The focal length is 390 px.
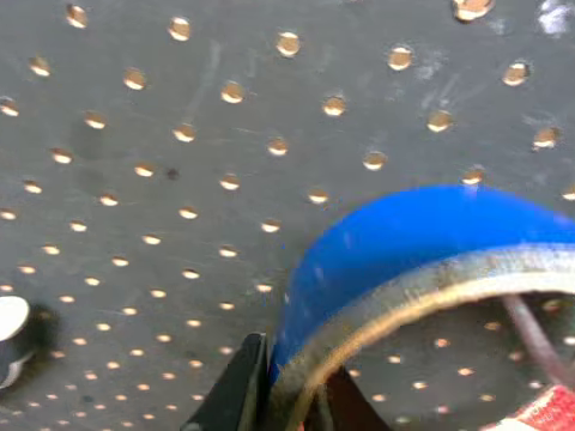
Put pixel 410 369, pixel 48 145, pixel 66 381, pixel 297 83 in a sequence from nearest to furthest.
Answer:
1. pixel 297 83
2. pixel 48 145
3. pixel 410 369
4. pixel 66 381

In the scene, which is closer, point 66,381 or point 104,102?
point 104,102

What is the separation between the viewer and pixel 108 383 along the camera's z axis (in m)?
0.232

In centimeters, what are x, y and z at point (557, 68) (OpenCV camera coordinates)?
(8.6, -4.7, 12.4)

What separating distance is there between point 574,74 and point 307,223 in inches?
3.97

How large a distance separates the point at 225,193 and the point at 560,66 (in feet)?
0.401

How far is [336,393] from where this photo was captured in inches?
2.68

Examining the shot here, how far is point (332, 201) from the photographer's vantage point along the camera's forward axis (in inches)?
5.86

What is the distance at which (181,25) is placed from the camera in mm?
130

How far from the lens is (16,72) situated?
0.142 meters

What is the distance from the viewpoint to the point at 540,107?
130mm

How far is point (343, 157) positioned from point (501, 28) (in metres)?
0.063

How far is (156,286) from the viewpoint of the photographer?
0.184 m

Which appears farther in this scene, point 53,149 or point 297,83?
point 53,149

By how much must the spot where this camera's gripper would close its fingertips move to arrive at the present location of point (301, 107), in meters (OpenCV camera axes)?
(0.005, -0.068, 0.040)

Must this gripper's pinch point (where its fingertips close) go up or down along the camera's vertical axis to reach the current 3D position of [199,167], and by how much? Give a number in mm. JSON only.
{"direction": "up", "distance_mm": 49}

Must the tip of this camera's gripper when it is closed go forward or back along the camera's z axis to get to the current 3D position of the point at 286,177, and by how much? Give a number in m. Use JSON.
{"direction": "forward", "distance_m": 0.052}

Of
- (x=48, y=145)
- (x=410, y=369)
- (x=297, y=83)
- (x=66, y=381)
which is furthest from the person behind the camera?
(x=66, y=381)

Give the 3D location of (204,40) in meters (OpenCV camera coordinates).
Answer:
(-0.028, -0.059, 0.131)

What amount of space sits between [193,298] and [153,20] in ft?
0.381

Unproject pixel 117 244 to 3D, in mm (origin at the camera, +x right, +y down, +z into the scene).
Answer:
(-77, 13, 177)

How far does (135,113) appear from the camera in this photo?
145 mm

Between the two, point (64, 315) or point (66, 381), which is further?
point (66, 381)

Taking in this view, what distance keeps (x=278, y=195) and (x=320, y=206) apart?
0.017m

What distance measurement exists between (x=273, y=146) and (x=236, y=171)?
0.018 m

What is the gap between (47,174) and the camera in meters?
0.163

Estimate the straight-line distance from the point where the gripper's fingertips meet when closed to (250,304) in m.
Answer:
0.078
